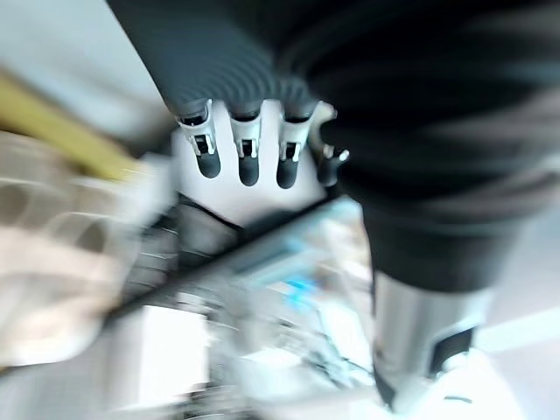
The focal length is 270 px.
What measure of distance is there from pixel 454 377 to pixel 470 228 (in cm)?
17.9

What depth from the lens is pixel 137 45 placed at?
7.0 centimetres

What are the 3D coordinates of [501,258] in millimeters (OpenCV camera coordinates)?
(60, 8, 74)

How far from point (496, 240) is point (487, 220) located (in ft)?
0.038

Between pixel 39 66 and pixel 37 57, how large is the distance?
1.2 centimetres

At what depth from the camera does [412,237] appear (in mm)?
84

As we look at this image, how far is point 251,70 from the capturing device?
0.232ft

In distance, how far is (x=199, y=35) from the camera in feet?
0.205

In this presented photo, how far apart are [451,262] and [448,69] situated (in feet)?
0.176

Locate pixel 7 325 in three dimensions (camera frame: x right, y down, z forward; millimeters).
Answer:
(-287, 102, 279)

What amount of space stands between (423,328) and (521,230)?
3.76 inches

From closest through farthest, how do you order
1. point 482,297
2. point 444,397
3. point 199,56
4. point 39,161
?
point 199,56
point 482,297
point 444,397
point 39,161

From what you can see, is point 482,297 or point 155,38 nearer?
point 155,38

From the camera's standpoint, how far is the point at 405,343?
0.507ft

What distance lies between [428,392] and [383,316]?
0.220 feet

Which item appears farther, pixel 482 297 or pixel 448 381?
pixel 448 381

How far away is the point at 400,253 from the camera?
0.089 meters

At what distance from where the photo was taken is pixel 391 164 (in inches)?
2.46

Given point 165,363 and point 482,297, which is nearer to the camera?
point 482,297

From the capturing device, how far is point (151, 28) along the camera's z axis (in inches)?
2.43

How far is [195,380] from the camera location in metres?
0.860

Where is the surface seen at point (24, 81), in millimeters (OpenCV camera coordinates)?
(-327, -184, 335)

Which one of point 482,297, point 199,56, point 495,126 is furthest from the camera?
point 482,297
